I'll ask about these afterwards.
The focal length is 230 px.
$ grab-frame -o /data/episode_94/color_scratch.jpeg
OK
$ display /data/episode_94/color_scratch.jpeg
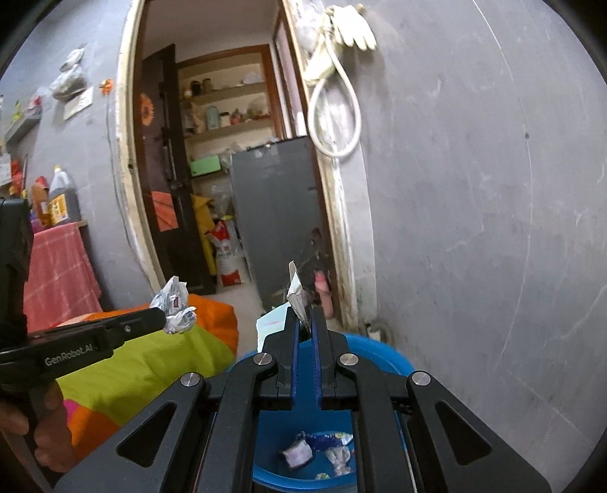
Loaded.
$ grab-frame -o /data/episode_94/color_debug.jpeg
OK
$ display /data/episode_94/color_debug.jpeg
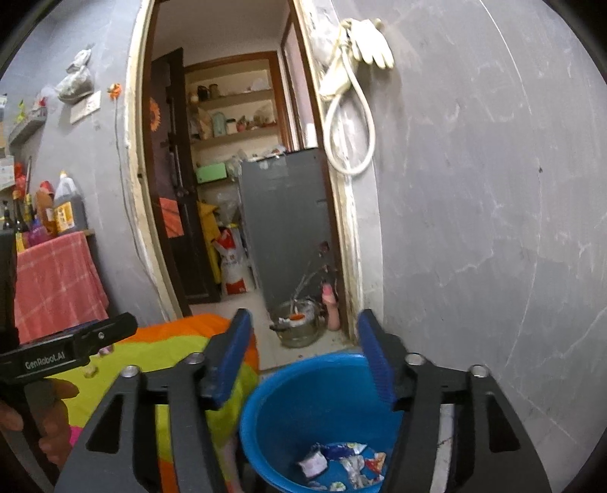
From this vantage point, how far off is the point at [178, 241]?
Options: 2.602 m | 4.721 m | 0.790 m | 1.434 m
1.434 m
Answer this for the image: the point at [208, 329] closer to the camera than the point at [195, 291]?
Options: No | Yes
Yes
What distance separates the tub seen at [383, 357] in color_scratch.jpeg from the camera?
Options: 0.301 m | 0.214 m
0.301 m
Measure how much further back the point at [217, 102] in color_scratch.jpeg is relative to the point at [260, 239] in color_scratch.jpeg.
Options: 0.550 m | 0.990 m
0.550 m
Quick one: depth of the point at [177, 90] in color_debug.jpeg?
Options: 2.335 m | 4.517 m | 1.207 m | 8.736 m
1.207 m
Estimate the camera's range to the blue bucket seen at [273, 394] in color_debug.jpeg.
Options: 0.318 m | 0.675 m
0.318 m
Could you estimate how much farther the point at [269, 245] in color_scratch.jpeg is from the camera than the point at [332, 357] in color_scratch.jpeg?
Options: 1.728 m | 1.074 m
1.074 m
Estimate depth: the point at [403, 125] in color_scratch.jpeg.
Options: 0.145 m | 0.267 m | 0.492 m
0.492 m
